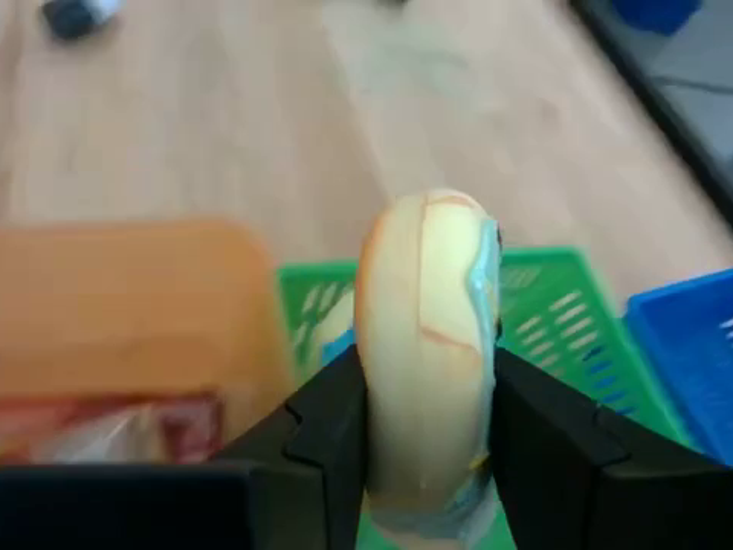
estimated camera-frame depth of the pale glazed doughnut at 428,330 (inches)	3
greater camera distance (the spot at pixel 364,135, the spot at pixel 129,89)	spot at pixel 364,135
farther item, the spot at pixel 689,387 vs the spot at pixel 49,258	spot at pixel 689,387
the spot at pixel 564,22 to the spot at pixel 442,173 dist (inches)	13
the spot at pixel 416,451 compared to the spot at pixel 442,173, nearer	spot at pixel 416,451
